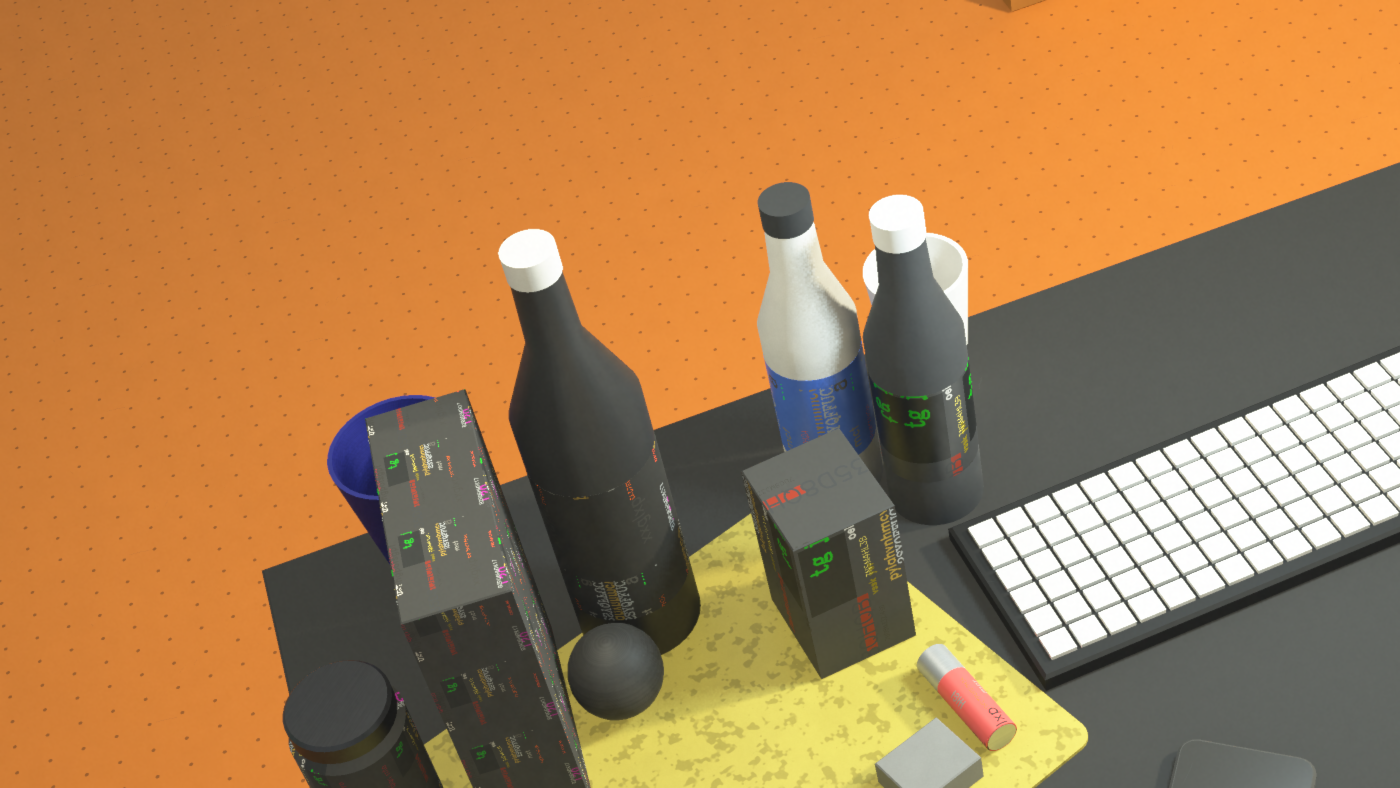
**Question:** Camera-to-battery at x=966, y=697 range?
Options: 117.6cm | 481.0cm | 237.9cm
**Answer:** 117.6cm

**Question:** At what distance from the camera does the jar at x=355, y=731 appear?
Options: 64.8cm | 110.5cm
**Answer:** 110.5cm

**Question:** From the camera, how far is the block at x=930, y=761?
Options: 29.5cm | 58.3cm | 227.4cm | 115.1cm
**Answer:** 115.1cm

